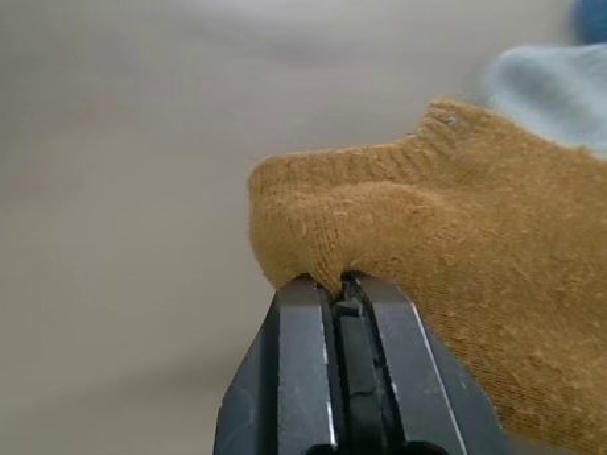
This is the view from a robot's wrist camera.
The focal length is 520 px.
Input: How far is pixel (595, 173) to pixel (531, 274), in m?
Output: 0.032
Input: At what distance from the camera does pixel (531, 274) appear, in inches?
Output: 4.4
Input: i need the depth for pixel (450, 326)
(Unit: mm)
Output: 107
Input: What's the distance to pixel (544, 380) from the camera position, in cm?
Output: 10.3
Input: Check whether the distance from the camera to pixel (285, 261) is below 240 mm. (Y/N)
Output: Y.
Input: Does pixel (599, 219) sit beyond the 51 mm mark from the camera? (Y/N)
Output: Y.
